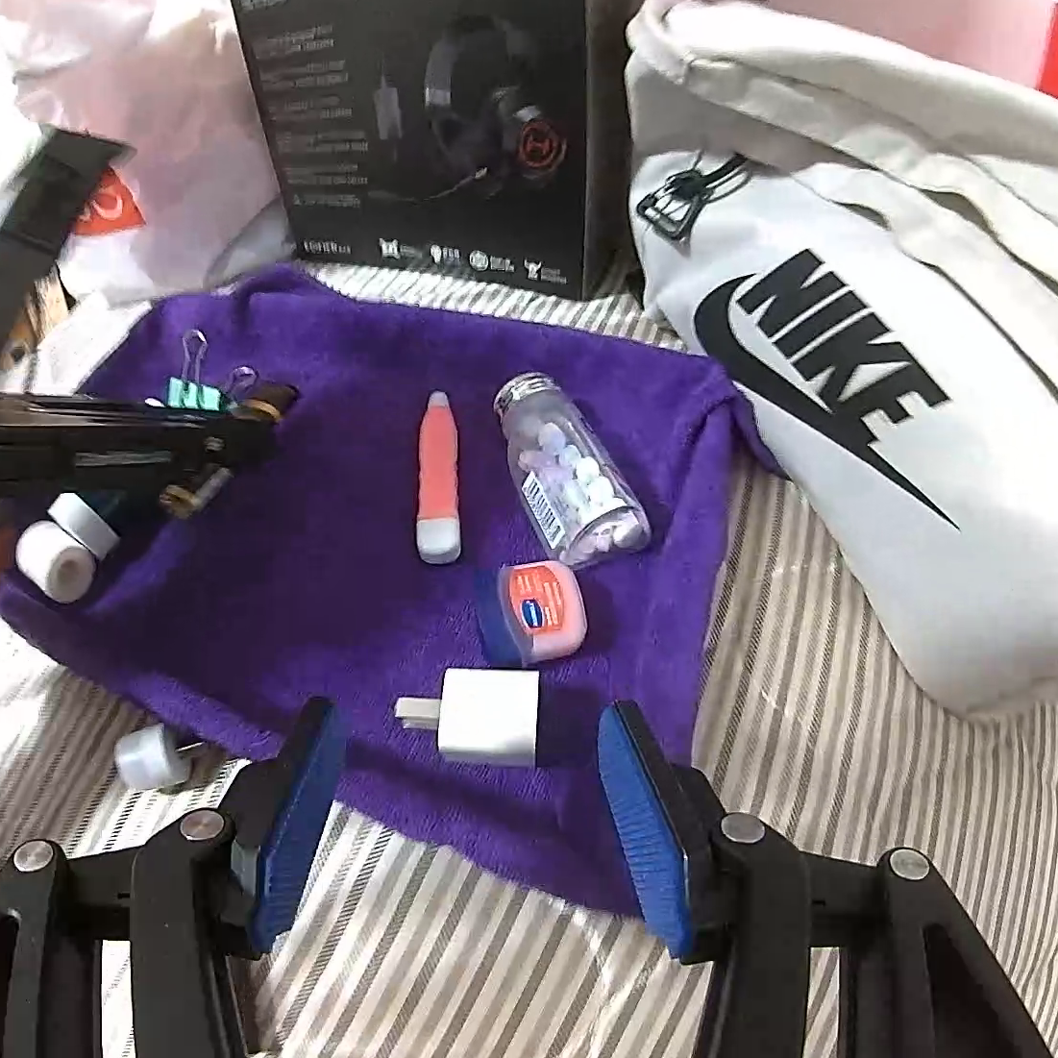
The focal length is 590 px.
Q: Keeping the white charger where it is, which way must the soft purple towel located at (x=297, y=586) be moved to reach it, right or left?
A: right
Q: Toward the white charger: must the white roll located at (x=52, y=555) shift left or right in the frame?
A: right
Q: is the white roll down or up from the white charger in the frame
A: up
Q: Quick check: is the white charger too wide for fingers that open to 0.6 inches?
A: yes
